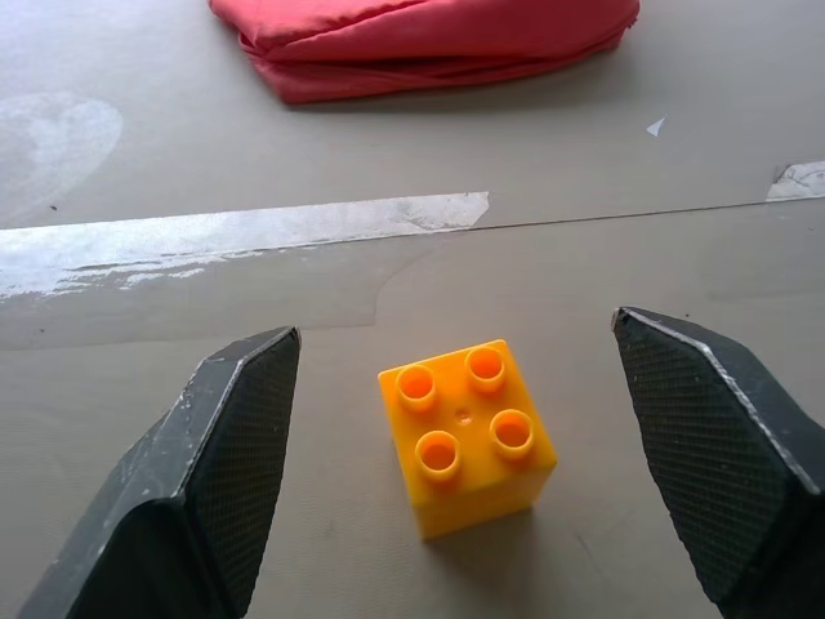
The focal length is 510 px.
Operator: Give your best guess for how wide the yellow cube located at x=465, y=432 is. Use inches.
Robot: 1 in
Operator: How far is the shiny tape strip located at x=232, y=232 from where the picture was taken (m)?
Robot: 0.19 m
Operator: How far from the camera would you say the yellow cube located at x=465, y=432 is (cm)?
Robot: 10 cm
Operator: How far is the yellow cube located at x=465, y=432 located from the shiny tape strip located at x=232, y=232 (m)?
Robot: 0.13 m
